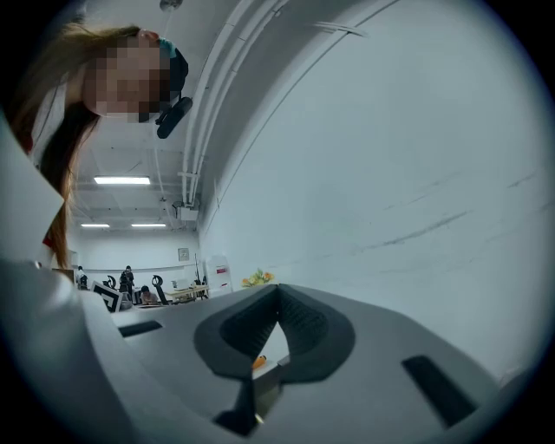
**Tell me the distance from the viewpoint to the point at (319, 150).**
Approximately 55cm

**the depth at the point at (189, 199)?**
Approximately 241cm

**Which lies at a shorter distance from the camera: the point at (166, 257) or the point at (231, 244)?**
The point at (231, 244)

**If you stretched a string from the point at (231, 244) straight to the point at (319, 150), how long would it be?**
Approximately 134cm

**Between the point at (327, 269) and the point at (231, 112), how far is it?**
Approximately 235cm

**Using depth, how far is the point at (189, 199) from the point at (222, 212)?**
Approximately 130cm

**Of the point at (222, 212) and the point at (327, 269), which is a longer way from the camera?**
The point at (222, 212)

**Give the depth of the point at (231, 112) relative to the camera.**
Approximately 161cm

